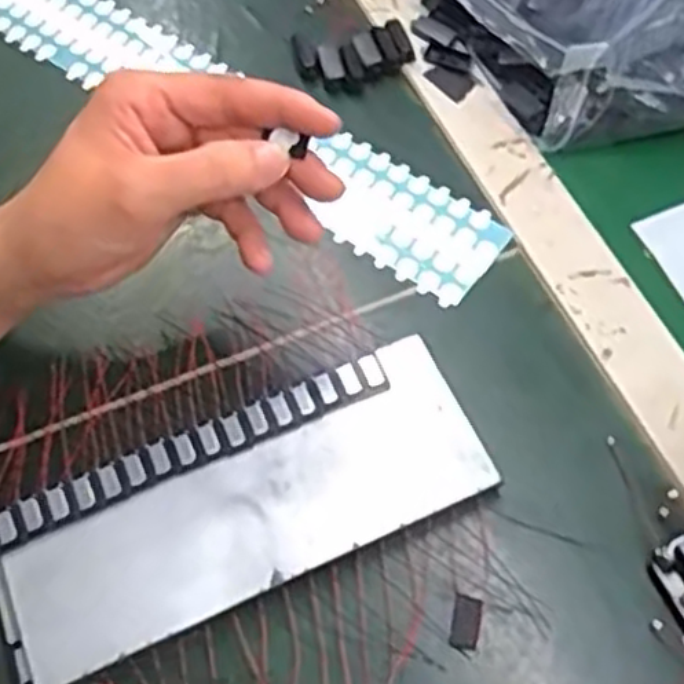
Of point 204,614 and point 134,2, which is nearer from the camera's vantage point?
point 204,614

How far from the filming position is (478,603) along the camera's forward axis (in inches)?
14.85

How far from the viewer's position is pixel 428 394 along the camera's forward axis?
0.409m

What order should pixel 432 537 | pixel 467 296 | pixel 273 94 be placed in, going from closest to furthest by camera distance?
pixel 273 94, pixel 432 537, pixel 467 296

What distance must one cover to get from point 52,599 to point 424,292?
8.55 inches

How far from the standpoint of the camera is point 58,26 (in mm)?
552

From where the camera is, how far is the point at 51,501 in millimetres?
389

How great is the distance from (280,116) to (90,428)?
6.45 inches

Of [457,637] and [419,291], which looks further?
[419,291]

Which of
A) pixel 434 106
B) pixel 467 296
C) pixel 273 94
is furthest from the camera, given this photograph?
pixel 434 106

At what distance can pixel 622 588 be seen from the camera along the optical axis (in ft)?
1.237

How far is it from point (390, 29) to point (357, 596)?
325mm

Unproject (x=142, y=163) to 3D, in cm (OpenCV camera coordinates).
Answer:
(-7.6, -6.8, 35.2)

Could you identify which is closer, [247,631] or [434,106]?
[247,631]

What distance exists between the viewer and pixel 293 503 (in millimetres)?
388

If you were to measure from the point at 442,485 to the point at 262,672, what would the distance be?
10.4cm

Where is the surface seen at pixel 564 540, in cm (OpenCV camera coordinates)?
(9.5, 8.4, 38.9)

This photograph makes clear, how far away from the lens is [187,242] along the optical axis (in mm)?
458

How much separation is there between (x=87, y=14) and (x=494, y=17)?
24.5 centimetres

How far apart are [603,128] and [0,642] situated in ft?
1.271

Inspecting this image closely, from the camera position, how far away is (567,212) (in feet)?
1.553

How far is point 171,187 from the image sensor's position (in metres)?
0.343

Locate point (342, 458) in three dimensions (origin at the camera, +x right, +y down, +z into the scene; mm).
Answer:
(0, 50, 397)
